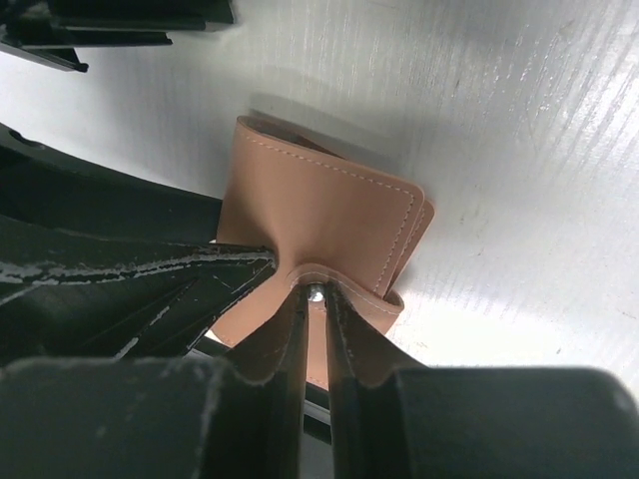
Q1. Figure out whether the spot at pixel (107, 89) or the spot at pixel (413, 170) is nearer the camera.
A1. The spot at pixel (413, 170).

Q2. What is the depth value of the card holder at pixel (319, 205)?
A2. 0.136 metres.

Q3. is the spot at pixel (131, 185) nearer to camera compared to the spot at pixel (48, 28)
Reply YES or NO.
A3. NO.

Q4. How far is the spot at pixel (314, 457) from where the picture was taken?
A4. 0.225 metres.

Q5. If you stretched a string from the card holder at pixel (319, 205) straight to the spot at pixel (448, 151), how long would it be?
A5. 0.046 metres.

Q6. Check whether the distance from the camera to the spot at pixel (448, 151) is below 0.06 metres. Reply YES or NO.
A6. NO.

